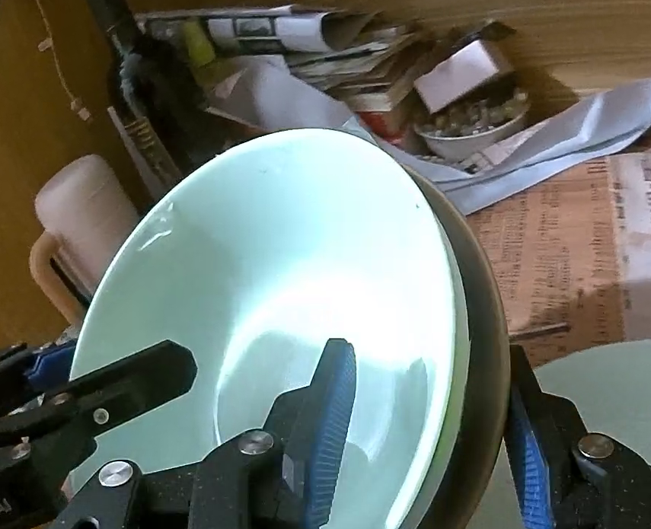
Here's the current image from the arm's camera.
Question: Which is further off, the spot at (209, 323) or the spot at (574, 349)?
Answer: the spot at (574, 349)

Question: Which is further off, the spot at (287, 454) or the spot at (70, 300)?
Answer: the spot at (70, 300)

Question: Along the viewing direction, how far away is the spot at (539, 90)?
Answer: 39.0 centimeters

Question: Say the depth of the spot at (307, 54).
Answer: 36.5 centimeters

Question: What depth would a depth sensor at the camera report for the spot at (534, 103)?
Answer: 39.9 centimeters

Question: How far from the spot at (70, 300) is the spot at (209, 323)?
Answer: 25.5 centimeters

